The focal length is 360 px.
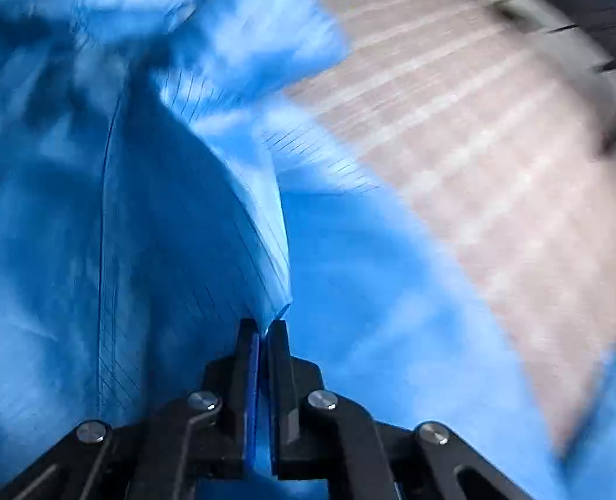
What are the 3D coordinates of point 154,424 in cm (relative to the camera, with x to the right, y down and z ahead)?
(-3.2, 3.9, 6.7)

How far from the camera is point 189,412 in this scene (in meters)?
0.07

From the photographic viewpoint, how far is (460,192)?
270 millimetres

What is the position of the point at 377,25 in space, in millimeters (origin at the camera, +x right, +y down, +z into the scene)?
(87, -253, 350)

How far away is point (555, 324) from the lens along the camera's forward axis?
0.23 m

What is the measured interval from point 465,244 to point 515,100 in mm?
196

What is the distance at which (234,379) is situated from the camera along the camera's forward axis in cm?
9.1

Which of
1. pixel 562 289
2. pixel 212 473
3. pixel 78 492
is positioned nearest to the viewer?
pixel 78 492

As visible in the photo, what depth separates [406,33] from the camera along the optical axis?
1.139ft

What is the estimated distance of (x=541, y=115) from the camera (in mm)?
312

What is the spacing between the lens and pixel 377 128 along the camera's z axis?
29.0 cm

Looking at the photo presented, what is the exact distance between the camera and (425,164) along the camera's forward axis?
0.28 m

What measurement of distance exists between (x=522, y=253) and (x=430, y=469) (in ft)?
0.80

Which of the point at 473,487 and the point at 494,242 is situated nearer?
the point at 473,487

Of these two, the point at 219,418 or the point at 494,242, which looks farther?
the point at 494,242

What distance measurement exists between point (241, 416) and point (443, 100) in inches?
12.89

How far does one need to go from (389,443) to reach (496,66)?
0.42 metres
